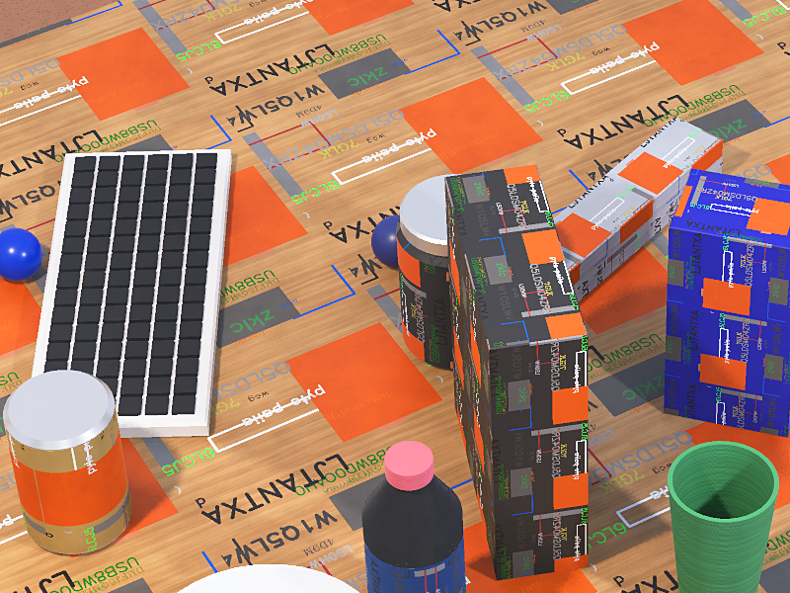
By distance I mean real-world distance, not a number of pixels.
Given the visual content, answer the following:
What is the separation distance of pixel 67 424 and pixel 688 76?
26.03 inches

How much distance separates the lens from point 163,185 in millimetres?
2121

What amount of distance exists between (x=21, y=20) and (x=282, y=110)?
134.4 cm

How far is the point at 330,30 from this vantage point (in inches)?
89.72

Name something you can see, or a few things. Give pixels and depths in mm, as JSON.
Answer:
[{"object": "bottle", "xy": [413, 528], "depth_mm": 1700}, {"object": "keyboard", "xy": [139, 283], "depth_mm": 2038}]

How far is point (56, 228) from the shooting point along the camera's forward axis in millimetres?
2092

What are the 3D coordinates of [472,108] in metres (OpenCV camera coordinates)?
(0.062, -0.150, 2.196)

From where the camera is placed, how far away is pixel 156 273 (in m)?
2.05

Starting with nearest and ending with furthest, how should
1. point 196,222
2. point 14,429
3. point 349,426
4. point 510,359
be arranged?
point 510,359 < point 14,429 < point 349,426 < point 196,222

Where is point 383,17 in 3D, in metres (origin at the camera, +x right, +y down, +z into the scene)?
(-0.009, -0.232, 2.288)

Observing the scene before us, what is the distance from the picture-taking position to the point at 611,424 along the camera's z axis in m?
1.93

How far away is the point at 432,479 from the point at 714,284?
264 mm

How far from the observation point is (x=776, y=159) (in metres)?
2.13

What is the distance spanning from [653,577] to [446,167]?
0.45m

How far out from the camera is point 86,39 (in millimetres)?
2286

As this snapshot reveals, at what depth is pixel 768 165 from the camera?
6.982ft

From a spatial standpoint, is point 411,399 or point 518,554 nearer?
point 518,554

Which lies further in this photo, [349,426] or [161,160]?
[161,160]
